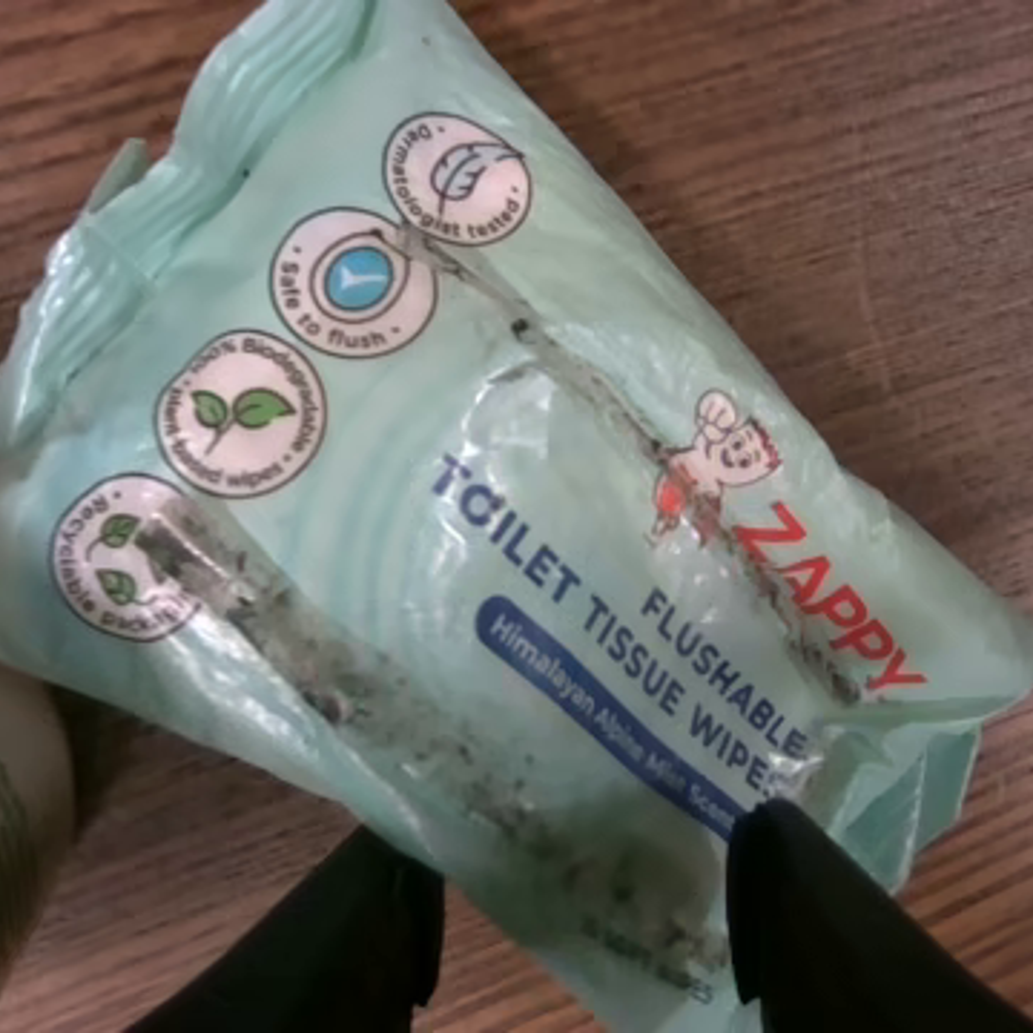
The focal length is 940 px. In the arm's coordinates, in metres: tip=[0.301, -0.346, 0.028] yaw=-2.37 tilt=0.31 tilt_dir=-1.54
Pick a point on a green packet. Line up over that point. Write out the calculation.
Green packet: at (380, 492)
Where the gripper would land: (586, 847)
Offset right in the picture ≈ -0.019 m
Offset up in the picture ≈ 0.038 m
Picture right, in the arm's axes = (cos(yaw), sin(yaw)) = (cos(-2.37), sin(-2.37)) = (-0.717, -0.697)
Picture up, in the arm's axes = (-sin(yaw), cos(yaw)) = (0.697, -0.717)
Move = offset right × picture right + offset up × picture up = -0.019 × (-0.717, -0.697) + 0.038 × (0.697, -0.717) = (0.040, -0.014) m
Target = tip + move = (0.301, -0.346) + (0.040, -0.014) = (0.341, -0.360) m
Length of the move = √(0.040² + (-0.014)²) = 0.042 m
Lined up to begin with (within 0.02 m)? 0.042 ≥ 0.02, so no
